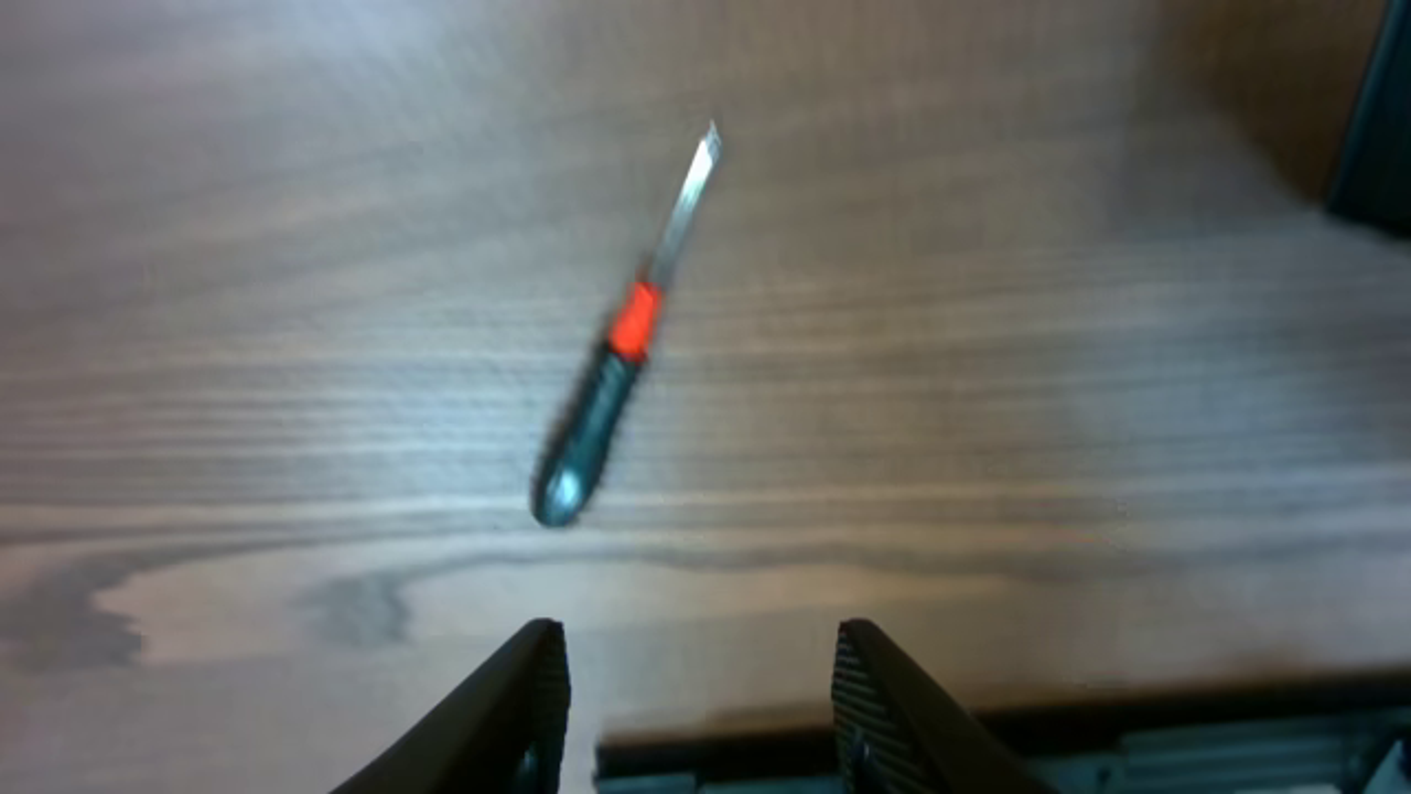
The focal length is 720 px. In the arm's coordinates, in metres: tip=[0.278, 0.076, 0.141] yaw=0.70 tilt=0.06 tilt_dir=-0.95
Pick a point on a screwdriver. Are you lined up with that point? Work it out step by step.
Screwdriver: at (569, 470)
Spot straight below the gripper: (707, 268)
Error right in the image ≈ -0.046 m
Error up in the image ≈ -0.066 m
Image right, in the arm's axes = (cos(yaw), sin(yaw)) = (cos(0.70), sin(0.70)) = (0.765, 0.644)
Image up, in the arm's axes = (-sin(yaw), cos(yaw)) = (-0.644, 0.765)
Move = error right × image right + error up × image up = -0.046 × (0.765, 0.644) + (-0.066) × (-0.644, 0.765) = (0.007, -0.080) m
Goal = tip + move = (0.278, 0.076) + (0.007, -0.080) = (0.285, -0.004) m
Length of the move = √(0.007² + (-0.080)²) = 0.080 m
Lined up (within 0.02 m)? 0.080 ≥ 0.02, so no
